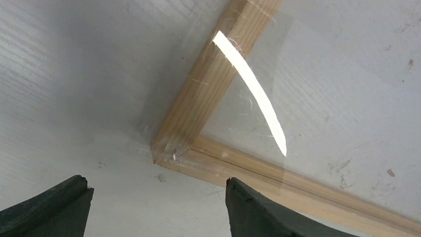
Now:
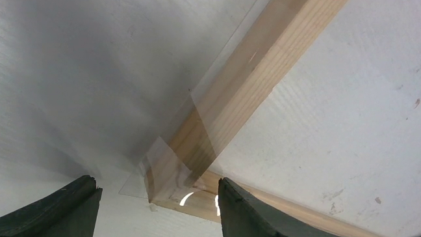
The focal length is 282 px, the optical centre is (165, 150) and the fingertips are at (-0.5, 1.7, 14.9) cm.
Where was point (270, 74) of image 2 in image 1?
[248, 32]
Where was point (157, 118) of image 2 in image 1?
[155, 86]
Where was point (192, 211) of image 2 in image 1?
[195, 173]
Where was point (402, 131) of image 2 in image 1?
[401, 94]
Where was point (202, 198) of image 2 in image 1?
[203, 161]
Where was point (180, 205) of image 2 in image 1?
[183, 167]
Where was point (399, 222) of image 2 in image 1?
out of view
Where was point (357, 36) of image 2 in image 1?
out of view
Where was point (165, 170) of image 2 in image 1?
[165, 134]
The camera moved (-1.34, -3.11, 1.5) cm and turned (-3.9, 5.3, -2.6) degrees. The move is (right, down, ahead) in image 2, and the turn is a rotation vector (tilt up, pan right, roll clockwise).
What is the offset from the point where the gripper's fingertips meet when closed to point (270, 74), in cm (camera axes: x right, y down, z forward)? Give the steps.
Match in image 1: (248, 32)
Lens distortion: small
With the camera's turn undone = (248, 32) rotated by (3.9, -5.3, 2.6) degrees = (228, 15)
Disparity in y = 15 - 74 = -59 px
Pixels from centre = 15 - 150 = -135 px
Depth = (focal length × move down - pixels from centre × move ahead) / disparity = (282 × (-3.11) - (-135) × 1.5) / (-59) = (-877.02 - (-202.5)) / (-59) = -674.52 / (-59) = 11.4 cm
Right of the camera = (x - centre x) × depth / focal length = (270 - 165) × 11.4 / 282 = 4.2 cm
Down from the camera = (y - centre y) × depth / focal length = (74 - 150) × 11.4 / 282 = -3.1 cm
Offset = (right, down, depth) - fingertips = (4.2, -3.1, 11.4) - (-0.5, 1.7, 14.9) = (4.7, -4.8, -3.5) cm
Would the fingertips close on that exact spot? no
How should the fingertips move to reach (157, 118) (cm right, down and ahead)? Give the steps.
Match in image 1: (155, 86)
Lens distortion: small
With the camera's turn undone = (155, 86) rotated by (3.9, -5.3, 2.6) degrees = (132, 64)
Disparity in y = 64 - 118 = -54 px
Pixels from centre = 64 - 150 = -86 px
Depth = (focal length × move down - pixels from centre × move ahead) / disparity = (282 × (-3.11) - (-86) × 1.5) / (-54) = (-877.02 - (-129)) / (-54) = -748.02 / (-54) = 13.9 cm
Right of the camera = (x - centre x) × depth / focal length = (157 - 165) × 13.9 / 282 = -0.4 cm
Down from the camera = (y - centre y) × depth / focal length = (118 - 150) × 13.9 / 282 = -1.6 cm
Offset = (right, down, depth) - fingertips = (-0.4, -1.6, 13.9) - (-0.5, 1.7, 14.9) = (0.1, -3.3, -1.0) cm
Would the fingertips close on that exact spot? no
